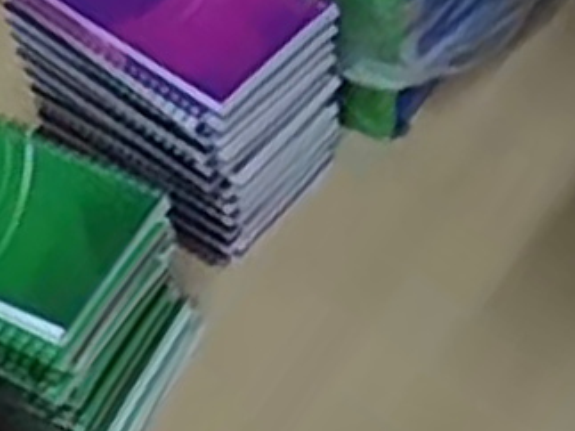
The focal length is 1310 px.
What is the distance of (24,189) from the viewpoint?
0.58 metres

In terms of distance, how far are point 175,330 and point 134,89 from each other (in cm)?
11.8

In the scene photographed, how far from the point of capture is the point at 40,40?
2.132 ft

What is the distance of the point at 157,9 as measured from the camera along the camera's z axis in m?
0.62

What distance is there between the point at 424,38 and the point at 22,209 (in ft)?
0.76

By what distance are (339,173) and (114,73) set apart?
17.3cm

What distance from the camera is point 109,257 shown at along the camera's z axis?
56.5 centimetres

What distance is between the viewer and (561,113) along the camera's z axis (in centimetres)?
72.0

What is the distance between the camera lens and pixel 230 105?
0.60 metres

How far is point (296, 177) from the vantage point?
0.71 m

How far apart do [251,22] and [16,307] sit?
169 millimetres

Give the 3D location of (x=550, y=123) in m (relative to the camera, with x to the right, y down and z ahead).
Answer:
(0.143, -0.050, 0.707)

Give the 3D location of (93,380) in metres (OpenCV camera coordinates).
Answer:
(-0.084, 0.072, 0.585)

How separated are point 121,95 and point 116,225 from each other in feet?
0.28

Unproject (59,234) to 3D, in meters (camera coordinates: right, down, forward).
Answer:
(-0.095, 0.008, 0.564)

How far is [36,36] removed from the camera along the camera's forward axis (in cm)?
65.0

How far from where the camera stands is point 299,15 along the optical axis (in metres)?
0.61
